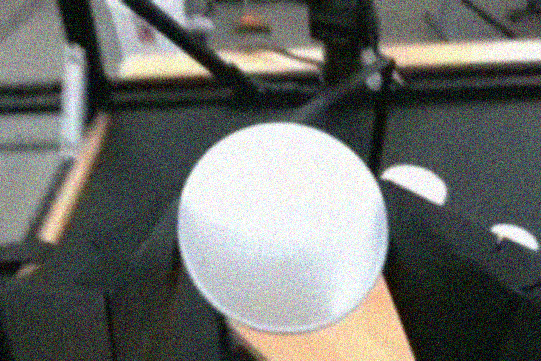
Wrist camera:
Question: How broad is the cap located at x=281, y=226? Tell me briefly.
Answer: The span of the cap located at x=281, y=226 from edge to edge is 4.4 cm.

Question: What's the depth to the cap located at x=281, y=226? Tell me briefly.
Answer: Relative to the camera, the cap located at x=281, y=226 sits at a depth of 9.2 cm.

